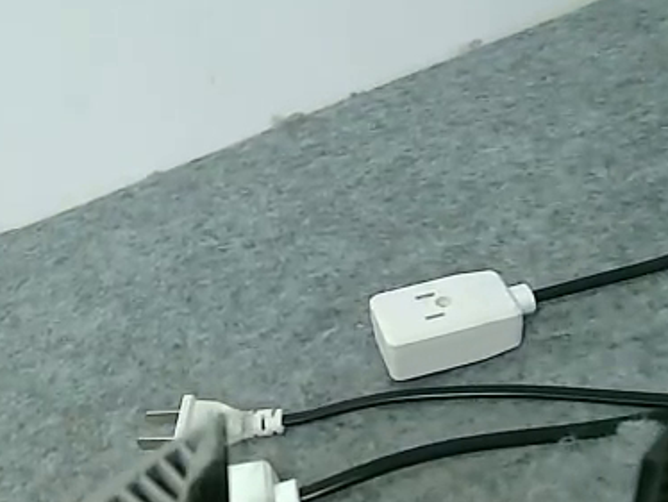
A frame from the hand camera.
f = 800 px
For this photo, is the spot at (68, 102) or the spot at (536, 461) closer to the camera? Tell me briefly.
The spot at (536, 461) is the nearer one.
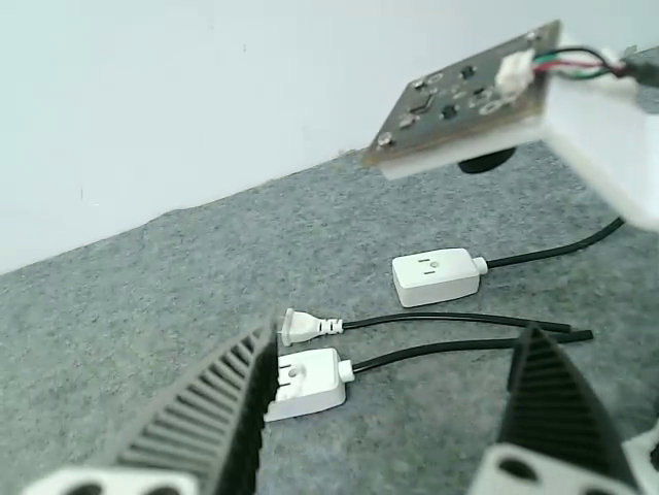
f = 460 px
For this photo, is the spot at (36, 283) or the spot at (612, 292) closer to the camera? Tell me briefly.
The spot at (612, 292) is the nearer one.
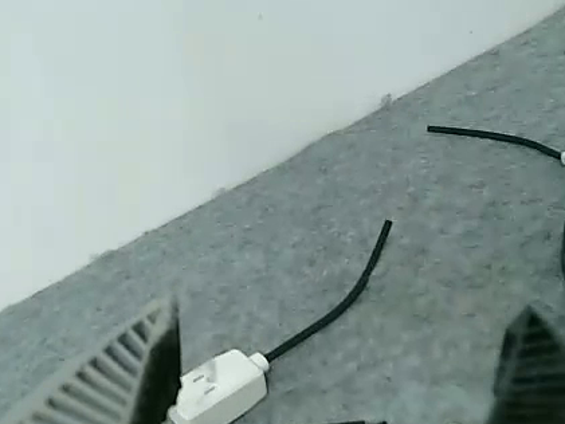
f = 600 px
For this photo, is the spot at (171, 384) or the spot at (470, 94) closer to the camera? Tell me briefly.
The spot at (171, 384) is the nearer one.
